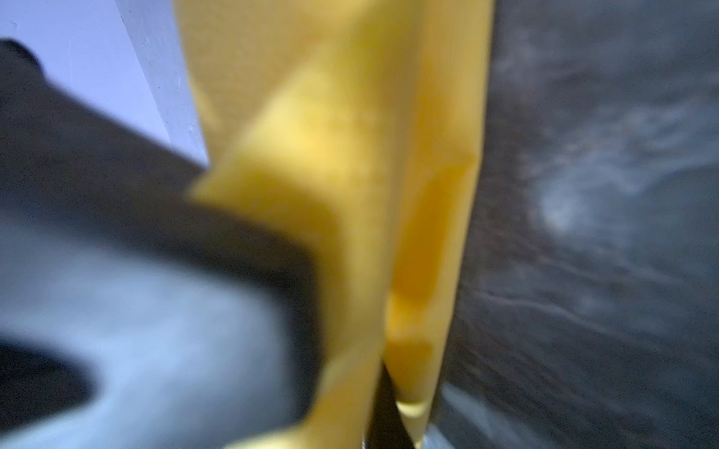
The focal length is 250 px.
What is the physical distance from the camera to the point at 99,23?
0.393 metres

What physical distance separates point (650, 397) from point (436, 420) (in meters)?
0.061

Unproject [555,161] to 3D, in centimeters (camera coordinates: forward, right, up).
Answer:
(3.4, 2.6, 0.7)

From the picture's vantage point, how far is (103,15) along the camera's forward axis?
0.392 meters

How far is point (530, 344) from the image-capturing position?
4.6 centimetres

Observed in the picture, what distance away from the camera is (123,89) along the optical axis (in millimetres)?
433

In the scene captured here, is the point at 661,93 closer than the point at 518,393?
Yes

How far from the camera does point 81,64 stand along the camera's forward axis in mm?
399

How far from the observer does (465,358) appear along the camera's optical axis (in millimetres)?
60

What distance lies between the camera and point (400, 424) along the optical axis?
6.0cm

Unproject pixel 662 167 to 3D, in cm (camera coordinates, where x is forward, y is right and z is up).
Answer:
(2.7, 3.2, 0.5)

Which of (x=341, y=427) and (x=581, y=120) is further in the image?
(x=341, y=427)

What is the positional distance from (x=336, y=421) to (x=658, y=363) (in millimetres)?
59

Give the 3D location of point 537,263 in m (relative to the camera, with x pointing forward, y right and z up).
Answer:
(0.040, 0.028, -0.007)

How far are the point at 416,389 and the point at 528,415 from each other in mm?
29

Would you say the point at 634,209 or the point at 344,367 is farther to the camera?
the point at 344,367

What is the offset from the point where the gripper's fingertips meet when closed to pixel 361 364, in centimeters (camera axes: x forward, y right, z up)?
(-3.1, 0.0, 1.6)

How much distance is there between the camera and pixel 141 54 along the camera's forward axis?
0.356m

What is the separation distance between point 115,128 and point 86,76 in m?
0.598

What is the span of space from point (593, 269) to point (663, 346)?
0.44 inches

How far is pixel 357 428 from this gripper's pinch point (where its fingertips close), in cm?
3.5

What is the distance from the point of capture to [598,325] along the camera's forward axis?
0.121ft
